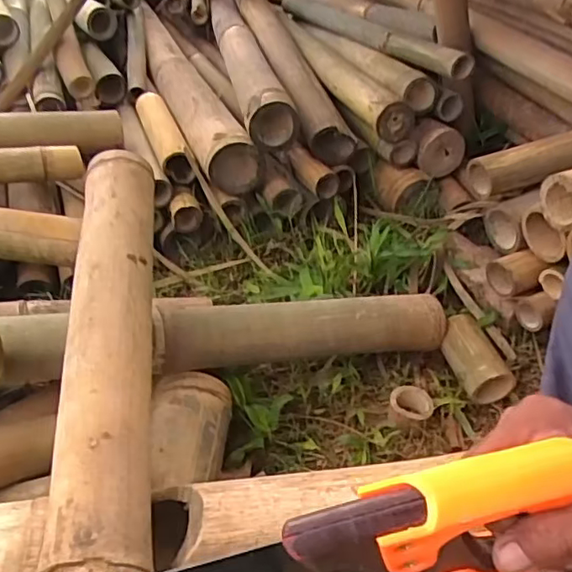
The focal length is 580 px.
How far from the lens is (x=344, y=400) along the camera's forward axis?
0.70 metres

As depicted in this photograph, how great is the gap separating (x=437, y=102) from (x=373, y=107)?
131 millimetres

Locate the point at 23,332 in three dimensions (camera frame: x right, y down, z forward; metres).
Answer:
(-0.260, 0.045, 0.570)

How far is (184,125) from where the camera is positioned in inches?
37.01

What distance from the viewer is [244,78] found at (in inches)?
36.67

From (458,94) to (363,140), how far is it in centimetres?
16.5

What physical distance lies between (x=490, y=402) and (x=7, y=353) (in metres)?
0.53

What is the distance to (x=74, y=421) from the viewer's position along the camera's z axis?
43.7 cm

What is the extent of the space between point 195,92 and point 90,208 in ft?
1.63

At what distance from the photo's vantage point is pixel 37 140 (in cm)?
85.5

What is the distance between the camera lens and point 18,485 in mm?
538

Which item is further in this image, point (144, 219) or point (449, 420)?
point (449, 420)

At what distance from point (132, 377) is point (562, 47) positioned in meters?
0.76

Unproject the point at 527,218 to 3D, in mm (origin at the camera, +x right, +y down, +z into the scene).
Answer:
(291, -82, 706)

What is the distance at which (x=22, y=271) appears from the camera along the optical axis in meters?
0.85

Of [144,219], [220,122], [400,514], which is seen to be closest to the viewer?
[400,514]

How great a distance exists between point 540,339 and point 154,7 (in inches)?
49.99

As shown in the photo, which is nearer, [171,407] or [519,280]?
[171,407]

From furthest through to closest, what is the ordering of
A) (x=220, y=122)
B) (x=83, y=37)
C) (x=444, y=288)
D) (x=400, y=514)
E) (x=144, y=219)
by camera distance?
(x=83, y=37) > (x=220, y=122) > (x=444, y=288) > (x=144, y=219) > (x=400, y=514)

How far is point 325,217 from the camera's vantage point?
0.93m

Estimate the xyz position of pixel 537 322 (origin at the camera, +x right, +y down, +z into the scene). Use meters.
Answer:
(0.302, 0.044, 0.710)

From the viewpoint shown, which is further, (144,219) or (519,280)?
(519,280)

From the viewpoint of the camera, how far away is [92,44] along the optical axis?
3.882ft
